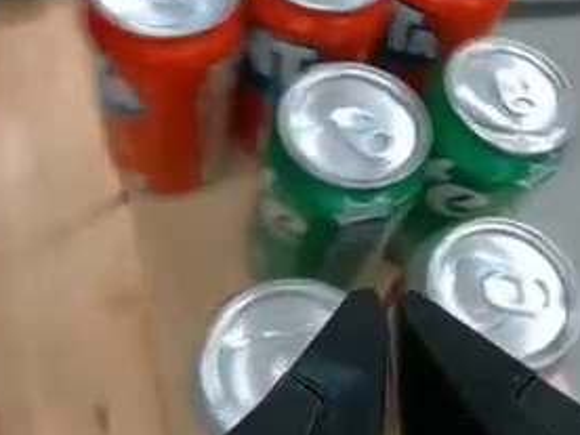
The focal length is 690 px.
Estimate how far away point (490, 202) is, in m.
0.28
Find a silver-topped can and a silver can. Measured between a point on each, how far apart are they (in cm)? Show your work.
Silver-topped can: at (351, 137), depth ≈ 24.7 cm
Silver can: at (272, 318), depth ≈ 21.0 cm
Offset across the image ≈ 6.4 cm
Depth offset = 24.7 - 21.0 = 3.7 cm
Straight-line distance = sqrt(offset across the image^2 + depth offset^2) = sqrt(6.4^2 + 3.7^2) = 7.4 cm
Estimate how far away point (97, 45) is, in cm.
26.3
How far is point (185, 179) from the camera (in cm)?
33.8
